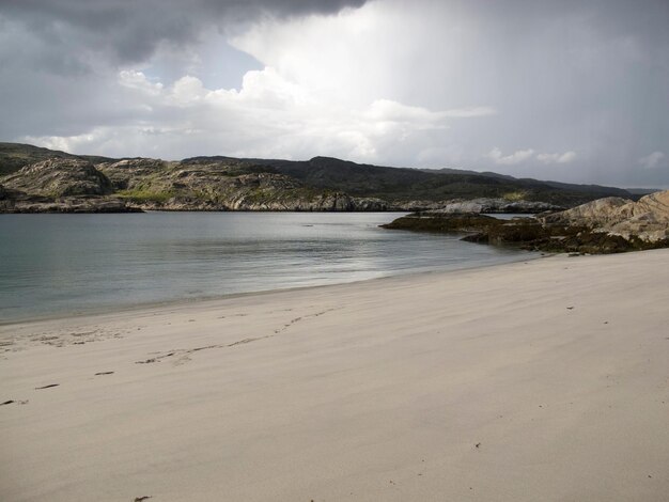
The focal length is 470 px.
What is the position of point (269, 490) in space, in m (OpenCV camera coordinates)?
(-0.43, 1.61, 3.18)

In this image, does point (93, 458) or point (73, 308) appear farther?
point (73, 308)

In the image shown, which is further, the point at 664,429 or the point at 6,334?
the point at 6,334

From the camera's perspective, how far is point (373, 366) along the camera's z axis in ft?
19.2

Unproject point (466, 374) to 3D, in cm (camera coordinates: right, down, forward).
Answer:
(148, 138, 530)

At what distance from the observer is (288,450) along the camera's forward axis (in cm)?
369

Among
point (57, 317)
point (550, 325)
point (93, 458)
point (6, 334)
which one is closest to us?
point (93, 458)

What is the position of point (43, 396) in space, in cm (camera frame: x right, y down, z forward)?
(-331, 166, 539)

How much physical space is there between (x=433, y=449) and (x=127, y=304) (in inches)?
596

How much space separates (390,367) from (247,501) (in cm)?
295

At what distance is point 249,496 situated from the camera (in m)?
3.13

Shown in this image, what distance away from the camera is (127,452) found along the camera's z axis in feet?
12.4

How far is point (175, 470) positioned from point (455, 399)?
2573mm

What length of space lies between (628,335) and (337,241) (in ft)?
147

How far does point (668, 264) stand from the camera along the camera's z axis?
1561 centimetres

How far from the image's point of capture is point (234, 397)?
16.2 feet

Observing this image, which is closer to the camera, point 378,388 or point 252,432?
point 252,432

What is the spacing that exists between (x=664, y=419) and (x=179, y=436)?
160 inches

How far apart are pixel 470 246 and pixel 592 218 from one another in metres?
18.8

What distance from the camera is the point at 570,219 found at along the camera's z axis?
5600 cm

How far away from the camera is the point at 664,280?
11.7m

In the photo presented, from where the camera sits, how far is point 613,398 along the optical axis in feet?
14.4

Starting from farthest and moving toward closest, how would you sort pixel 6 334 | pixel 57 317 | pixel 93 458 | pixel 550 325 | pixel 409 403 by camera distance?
pixel 57 317 → pixel 6 334 → pixel 550 325 → pixel 409 403 → pixel 93 458
